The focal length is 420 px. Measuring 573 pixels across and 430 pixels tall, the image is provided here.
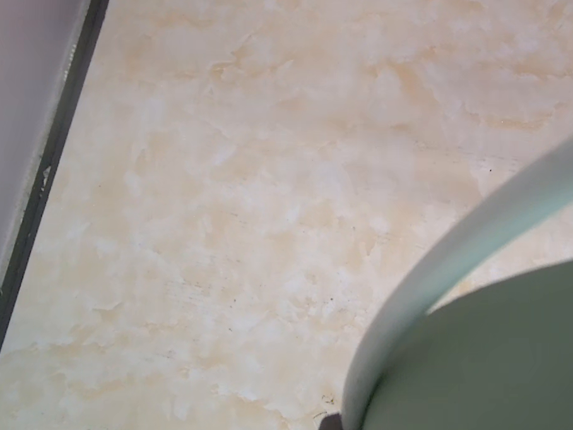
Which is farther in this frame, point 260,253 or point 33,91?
point 33,91

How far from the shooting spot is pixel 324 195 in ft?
1.234

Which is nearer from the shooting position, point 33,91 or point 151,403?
point 151,403

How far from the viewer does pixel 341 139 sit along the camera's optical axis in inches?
14.99

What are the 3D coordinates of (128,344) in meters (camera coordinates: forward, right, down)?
(0.393, -0.130, 0.102)

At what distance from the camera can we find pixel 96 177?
0.426m

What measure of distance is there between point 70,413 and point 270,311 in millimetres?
183

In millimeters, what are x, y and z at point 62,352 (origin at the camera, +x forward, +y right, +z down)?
(405, -186, 109)

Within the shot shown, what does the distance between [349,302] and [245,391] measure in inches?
4.31

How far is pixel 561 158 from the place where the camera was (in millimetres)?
55

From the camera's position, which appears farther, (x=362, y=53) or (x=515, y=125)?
(x=362, y=53)

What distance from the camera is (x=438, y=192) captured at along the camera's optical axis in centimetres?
35.4

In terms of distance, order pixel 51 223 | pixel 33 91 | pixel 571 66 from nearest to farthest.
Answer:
pixel 571 66, pixel 51 223, pixel 33 91

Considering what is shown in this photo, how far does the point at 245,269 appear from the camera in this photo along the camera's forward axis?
38.1cm

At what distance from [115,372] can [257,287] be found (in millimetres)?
136

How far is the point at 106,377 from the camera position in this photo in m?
0.393

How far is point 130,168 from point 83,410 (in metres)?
0.196

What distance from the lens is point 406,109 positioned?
0.372m

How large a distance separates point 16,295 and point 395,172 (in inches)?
13.95

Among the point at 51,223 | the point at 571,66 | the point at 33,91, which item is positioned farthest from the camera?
the point at 33,91

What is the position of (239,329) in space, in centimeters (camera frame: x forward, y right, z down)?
(37.4, -3.6, 8.9)

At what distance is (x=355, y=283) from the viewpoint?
0.358m

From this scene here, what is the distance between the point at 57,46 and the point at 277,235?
1.057 feet
